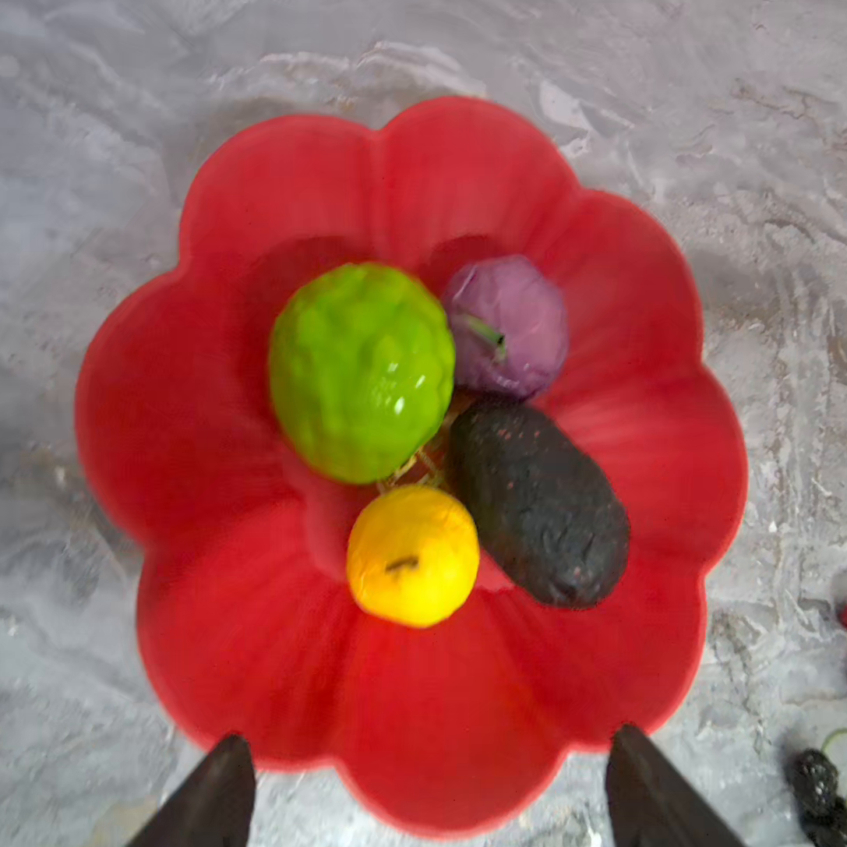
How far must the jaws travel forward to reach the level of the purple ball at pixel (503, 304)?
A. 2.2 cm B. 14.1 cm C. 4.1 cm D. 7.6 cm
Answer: B.
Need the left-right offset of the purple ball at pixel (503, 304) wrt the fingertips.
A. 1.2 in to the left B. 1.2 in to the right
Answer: B.
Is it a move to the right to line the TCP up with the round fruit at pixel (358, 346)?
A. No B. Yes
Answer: A.
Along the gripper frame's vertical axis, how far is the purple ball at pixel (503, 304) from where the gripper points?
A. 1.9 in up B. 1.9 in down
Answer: A.
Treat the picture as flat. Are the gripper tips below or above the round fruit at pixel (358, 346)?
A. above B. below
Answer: B.
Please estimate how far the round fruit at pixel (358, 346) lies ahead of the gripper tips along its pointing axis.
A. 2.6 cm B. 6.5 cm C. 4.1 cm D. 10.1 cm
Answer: D.
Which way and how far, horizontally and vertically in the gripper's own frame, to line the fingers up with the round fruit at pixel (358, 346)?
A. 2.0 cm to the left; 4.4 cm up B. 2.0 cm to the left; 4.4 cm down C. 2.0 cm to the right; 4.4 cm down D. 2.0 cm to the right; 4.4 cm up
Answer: A.
